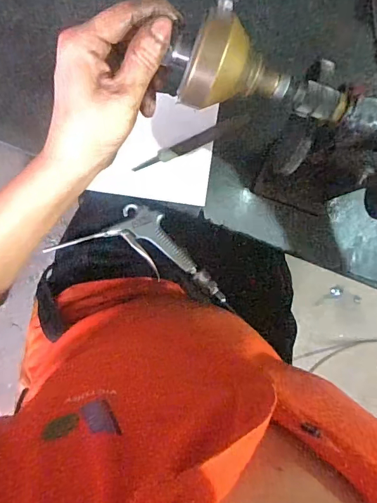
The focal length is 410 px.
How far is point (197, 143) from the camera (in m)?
0.429
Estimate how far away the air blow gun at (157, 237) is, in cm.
55.9
